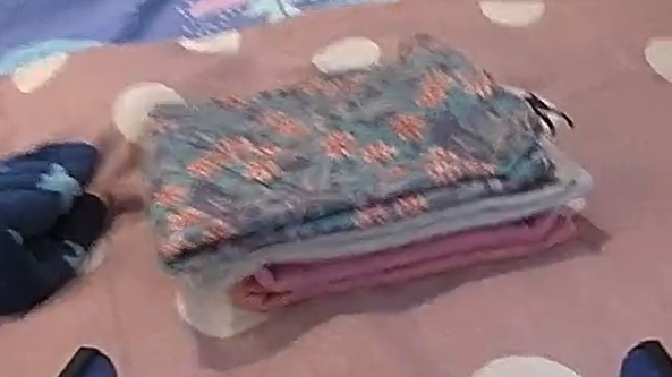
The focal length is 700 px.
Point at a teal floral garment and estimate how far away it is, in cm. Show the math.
Position in the image: (411, 136)
Endpoints: (148, 192), (526, 100)
Size in pixels = √((526 − 148)² + (192 − 100)²) = 389 px
True size ≈ 22.6 cm
Depth = focal length × true size / size in pixels = 700 × 22.6 / 389 = 40.7 cm
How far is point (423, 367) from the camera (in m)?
0.315
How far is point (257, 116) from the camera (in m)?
0.451
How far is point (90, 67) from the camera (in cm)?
67.6
